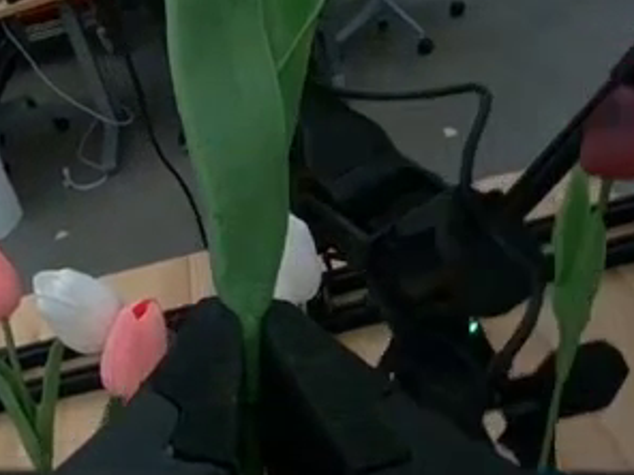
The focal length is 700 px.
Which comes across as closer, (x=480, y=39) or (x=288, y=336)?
(x=288, y=336)

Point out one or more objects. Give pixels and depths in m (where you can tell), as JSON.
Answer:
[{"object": "maroon tulip", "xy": [620, 131]}, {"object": "thin green stem", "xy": [247, 315], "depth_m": 0.098}, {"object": "broad leaf", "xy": [228, 80], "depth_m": 0.103}]

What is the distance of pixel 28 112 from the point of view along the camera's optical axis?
3.372 m

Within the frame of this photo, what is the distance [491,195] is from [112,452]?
38.5cm

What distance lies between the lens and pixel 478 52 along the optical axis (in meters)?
2.975

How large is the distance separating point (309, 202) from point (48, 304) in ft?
0.721

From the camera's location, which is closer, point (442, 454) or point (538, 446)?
point (442, 454)

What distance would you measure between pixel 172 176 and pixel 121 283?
186.9cm

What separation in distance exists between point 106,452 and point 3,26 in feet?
9.185

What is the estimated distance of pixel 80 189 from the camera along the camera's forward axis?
268.6 centimetres

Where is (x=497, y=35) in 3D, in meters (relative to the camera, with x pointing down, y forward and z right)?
(-0.858, 3.063, 0.748)

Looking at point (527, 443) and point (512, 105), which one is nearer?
point (527, 443)

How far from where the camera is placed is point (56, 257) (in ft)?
7.721

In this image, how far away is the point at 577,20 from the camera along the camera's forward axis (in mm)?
3025

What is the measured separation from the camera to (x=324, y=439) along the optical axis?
0.235 ft

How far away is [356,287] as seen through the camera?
72.6cm

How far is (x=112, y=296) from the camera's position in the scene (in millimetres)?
327

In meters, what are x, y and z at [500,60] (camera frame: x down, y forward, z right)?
(-0.701, 2.873, 0.708)
